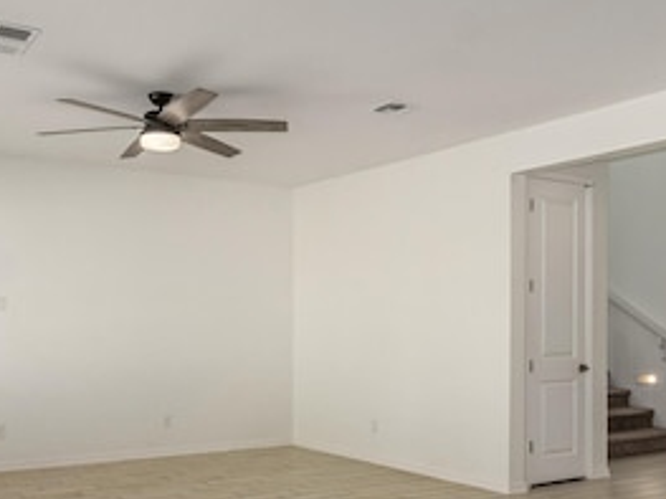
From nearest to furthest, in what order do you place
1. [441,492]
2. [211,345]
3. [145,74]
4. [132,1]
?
[132,1]
[145,74]
[441,492]
[211,345]

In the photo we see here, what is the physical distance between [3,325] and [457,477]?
3.82 metres

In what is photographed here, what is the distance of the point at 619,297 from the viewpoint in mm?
8976

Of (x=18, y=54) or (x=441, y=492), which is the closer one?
(x=18, y=54)

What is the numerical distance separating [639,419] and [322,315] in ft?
10.4

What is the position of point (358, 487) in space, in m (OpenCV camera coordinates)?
(0.18, 1.78, 5.96)

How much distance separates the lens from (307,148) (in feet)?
20.9

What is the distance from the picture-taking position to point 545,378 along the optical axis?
6.31 meters

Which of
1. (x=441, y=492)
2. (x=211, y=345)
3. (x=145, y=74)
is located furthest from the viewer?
(x=211, y=345)

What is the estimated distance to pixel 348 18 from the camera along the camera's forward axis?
381 centimetres

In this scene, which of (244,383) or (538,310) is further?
(244,383)

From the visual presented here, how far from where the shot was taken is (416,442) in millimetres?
6634

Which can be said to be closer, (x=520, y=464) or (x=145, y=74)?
(x=145, y=74)

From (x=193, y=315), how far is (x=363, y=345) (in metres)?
1.60

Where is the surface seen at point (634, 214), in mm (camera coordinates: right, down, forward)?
(3151, -333, 9326)

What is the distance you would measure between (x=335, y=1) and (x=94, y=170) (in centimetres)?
392

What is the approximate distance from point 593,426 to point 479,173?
2.20 meters

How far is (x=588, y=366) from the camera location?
666 centimetres

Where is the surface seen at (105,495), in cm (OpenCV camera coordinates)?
(-162, 175, 544)

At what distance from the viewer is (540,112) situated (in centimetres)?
559

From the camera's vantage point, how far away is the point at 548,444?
6292 mm

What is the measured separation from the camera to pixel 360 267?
733 centimetres

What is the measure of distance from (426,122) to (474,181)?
31.8 inches
